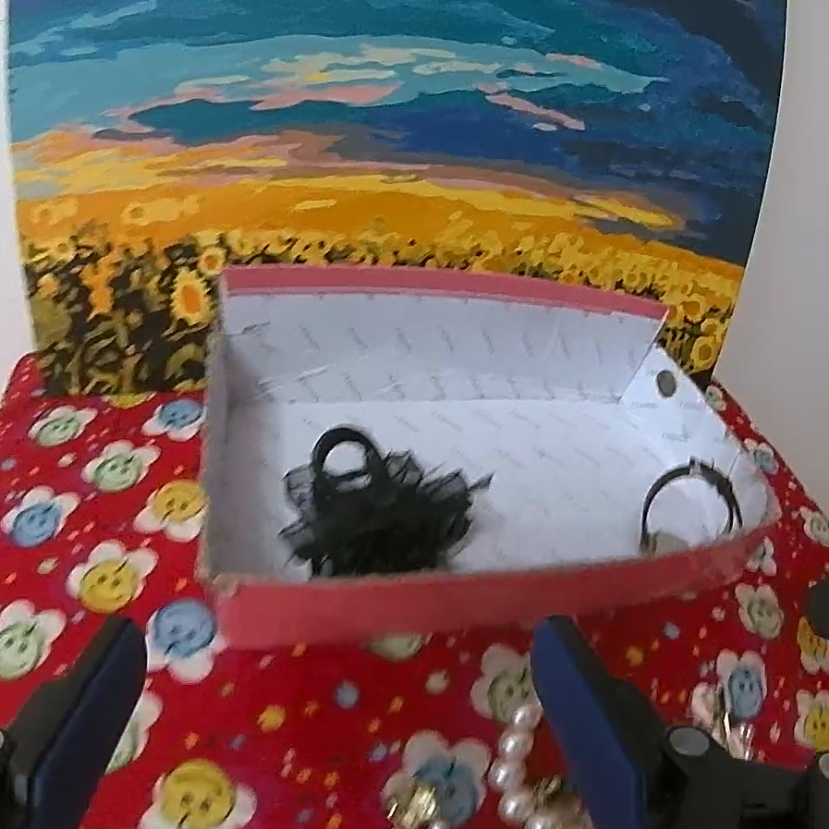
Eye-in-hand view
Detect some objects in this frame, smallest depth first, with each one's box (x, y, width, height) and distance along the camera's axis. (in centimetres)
1. black lace scrunchie: [280, 426, 210, 151]; 22.3 cm
2. black bracelet: [640, 457, 102, 98]; 26.9 cm

